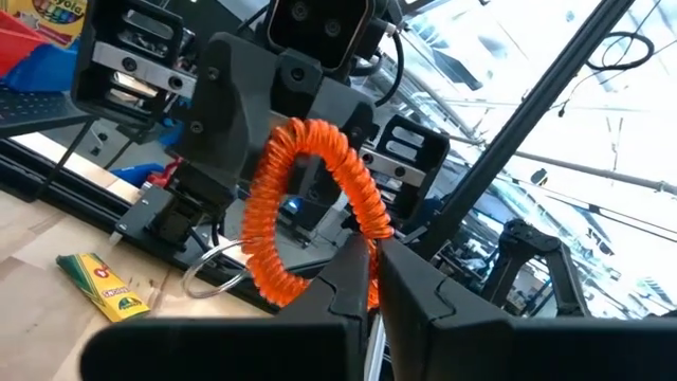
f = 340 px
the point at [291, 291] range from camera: 10.2 cm
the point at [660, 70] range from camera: 259.2 cm
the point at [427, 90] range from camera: 416.5 cm
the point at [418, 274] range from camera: 7.6 cm
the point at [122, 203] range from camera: 50.0 cm
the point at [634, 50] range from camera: 251.3 cm
